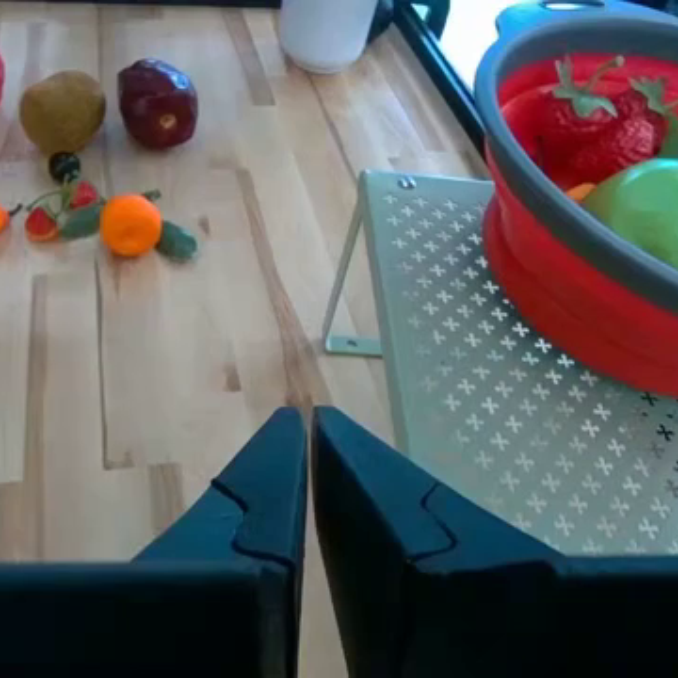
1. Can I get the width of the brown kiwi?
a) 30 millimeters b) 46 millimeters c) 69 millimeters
c)
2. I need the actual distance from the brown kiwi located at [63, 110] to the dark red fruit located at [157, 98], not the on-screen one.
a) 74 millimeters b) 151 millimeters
a)
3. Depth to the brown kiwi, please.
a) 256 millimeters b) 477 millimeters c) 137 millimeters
b)
